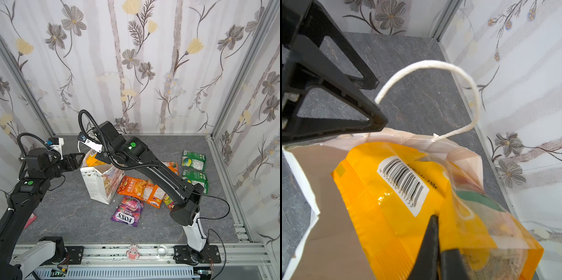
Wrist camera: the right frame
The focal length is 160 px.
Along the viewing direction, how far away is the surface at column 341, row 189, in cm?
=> 13.1
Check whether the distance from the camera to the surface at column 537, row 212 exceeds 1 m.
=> No
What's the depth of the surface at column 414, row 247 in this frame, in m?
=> 0.090
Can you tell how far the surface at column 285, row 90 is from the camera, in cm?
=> 9.2
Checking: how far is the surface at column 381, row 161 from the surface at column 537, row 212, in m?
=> 0.600
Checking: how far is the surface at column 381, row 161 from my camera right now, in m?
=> 0.129
